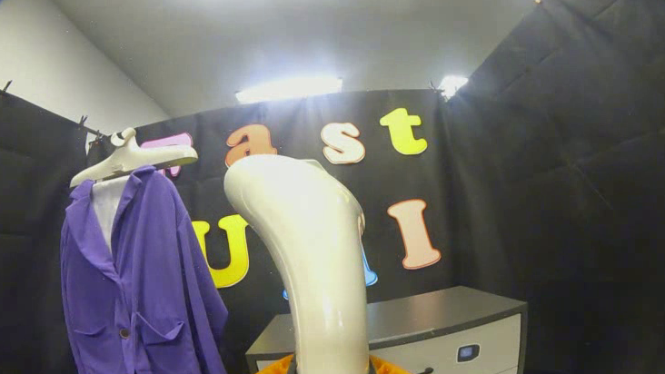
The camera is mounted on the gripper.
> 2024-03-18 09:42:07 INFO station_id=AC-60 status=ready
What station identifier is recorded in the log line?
The station identifier recorded in the log line is AC-60.
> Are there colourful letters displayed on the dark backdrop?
Yes, there are.
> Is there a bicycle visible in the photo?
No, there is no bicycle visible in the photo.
> is the point seen at (x=318, y=299) closer than 0.16 m to the camera
Answer yes or no.
Yes.
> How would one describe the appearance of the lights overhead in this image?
Very bright and overexposed.
